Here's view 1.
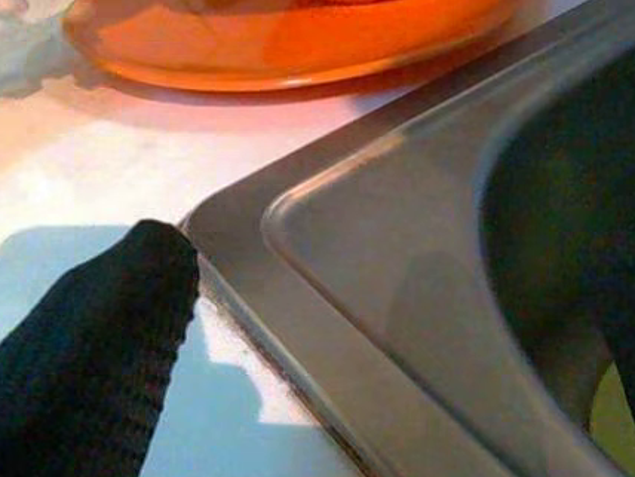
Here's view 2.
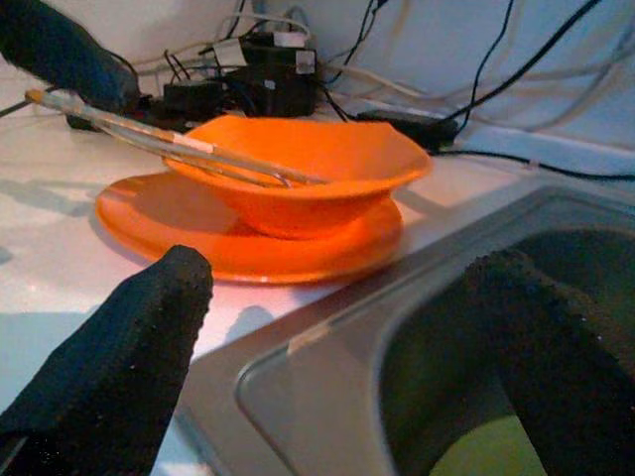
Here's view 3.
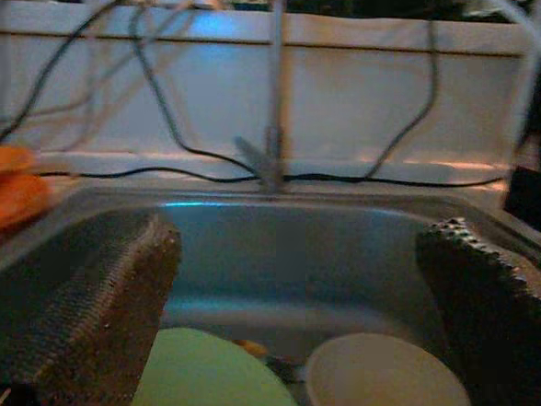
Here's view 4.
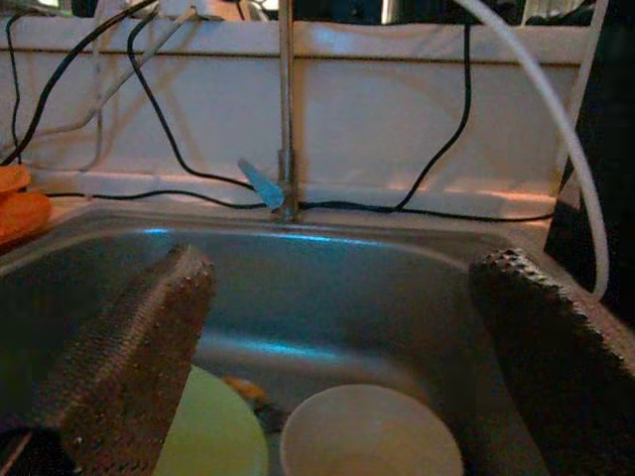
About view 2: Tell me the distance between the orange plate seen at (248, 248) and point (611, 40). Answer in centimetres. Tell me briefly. Somewhere around 39.1 cm.
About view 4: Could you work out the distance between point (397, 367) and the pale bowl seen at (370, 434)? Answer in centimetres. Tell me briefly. Close to 9.8 cm.
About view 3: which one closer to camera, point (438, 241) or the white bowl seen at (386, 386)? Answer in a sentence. I'd say point (438, 241).
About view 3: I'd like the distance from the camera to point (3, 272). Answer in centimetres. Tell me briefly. Roughly 31.7 cm from the viewpoint.
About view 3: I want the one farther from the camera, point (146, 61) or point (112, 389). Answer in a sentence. My answer is point (146, 61).
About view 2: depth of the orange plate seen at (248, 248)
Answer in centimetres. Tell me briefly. Estimated at 27.7 cm.
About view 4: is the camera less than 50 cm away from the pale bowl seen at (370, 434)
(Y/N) Y
